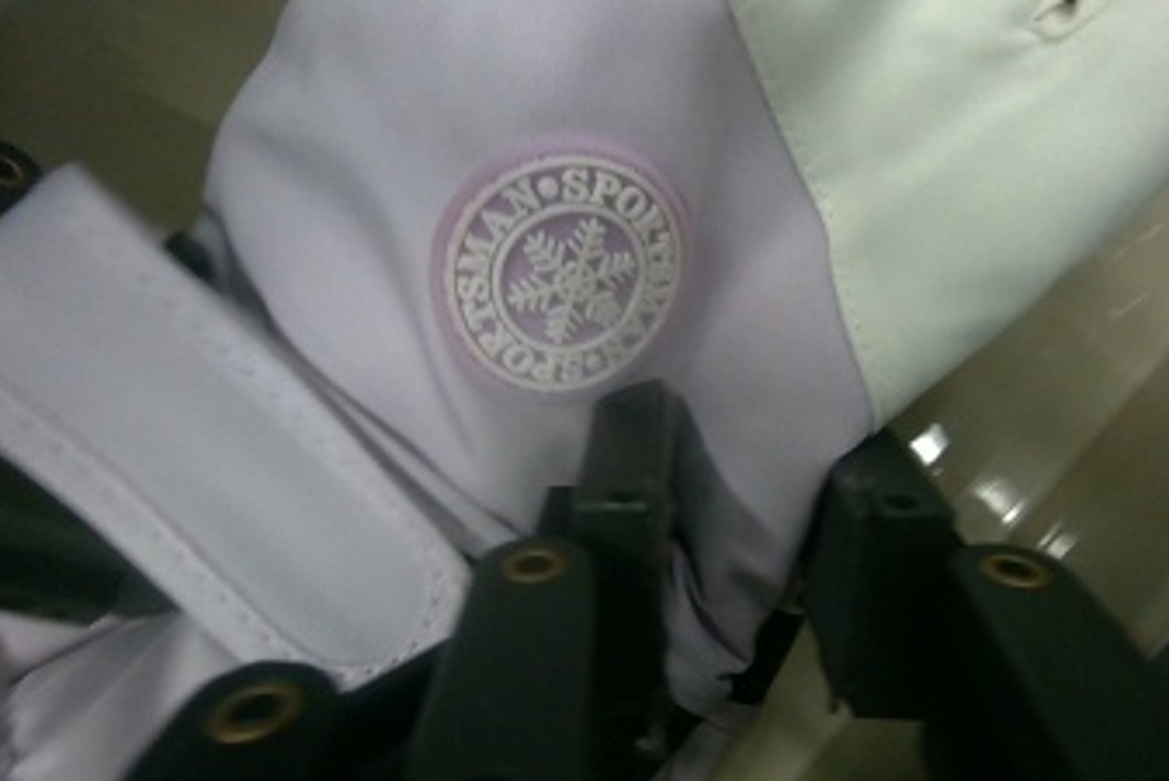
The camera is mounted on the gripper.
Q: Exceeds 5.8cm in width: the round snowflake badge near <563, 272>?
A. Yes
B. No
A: B
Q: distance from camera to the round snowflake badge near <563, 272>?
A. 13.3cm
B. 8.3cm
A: B
